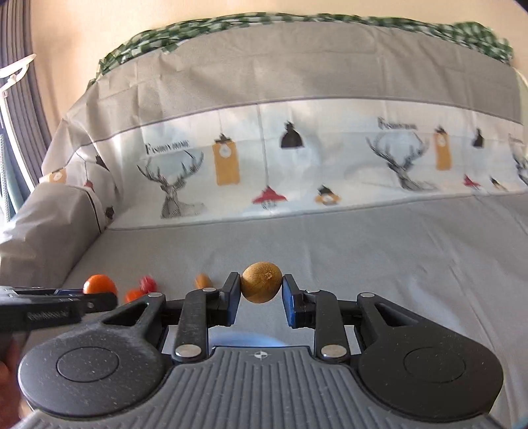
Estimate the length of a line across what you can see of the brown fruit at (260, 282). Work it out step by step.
True size: about 2.4 cm
Endpoints: (259, 303), (262, 261)
Size in the image = sqrt((262 - 259)^2 + (303 - 261)^2) = 42 px
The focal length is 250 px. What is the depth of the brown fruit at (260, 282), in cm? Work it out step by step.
Distance = focal length * true size / size in the image = 250 * 2.4 / 42 = 14.3 cm
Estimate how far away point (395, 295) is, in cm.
33.0
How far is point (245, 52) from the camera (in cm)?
50.7
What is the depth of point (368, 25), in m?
0.46
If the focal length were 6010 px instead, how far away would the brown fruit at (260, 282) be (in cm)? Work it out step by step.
Distance = focal length * true size / size in the image = 6010 * 2.4 / 42 = 343.4 cm
